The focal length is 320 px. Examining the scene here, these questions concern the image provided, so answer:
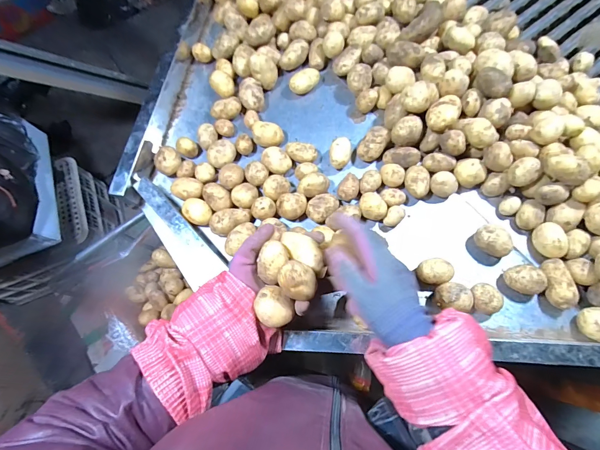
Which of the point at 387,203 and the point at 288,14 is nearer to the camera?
the point at 387,203

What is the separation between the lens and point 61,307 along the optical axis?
48.61 inches

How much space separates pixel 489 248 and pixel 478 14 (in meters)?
0.421

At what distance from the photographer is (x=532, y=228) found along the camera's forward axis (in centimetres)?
45.5

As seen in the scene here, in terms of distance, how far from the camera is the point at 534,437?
0.242 m

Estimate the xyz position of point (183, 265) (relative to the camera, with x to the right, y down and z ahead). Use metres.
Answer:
(-0.187, 0.065, 0.513)

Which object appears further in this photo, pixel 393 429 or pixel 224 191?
pixel 224 191

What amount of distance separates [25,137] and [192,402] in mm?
963

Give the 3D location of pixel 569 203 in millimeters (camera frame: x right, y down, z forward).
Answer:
(381, -31, 451)

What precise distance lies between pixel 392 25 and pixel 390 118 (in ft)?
0.632

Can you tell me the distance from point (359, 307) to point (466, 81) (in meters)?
0.394

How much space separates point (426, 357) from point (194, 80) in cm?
59.6

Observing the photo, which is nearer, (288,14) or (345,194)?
(345,194)

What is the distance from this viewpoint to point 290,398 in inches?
11.61

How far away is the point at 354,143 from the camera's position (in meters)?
0.535

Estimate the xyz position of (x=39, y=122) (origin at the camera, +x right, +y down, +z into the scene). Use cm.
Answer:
(-128.0, -50.5, 156.1)

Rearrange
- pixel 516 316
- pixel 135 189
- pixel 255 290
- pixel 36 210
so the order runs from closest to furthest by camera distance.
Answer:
pixel 255 290 → pixel 516 316 → pixel 135 189 → pixel 36 210

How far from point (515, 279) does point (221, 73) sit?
560 mm

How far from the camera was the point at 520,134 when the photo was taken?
0.472 m

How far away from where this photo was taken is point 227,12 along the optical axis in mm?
585

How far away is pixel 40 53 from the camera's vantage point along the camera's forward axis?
2.975 ft

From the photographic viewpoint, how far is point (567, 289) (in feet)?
1.367

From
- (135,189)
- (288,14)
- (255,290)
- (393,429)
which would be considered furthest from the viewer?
(288,14)
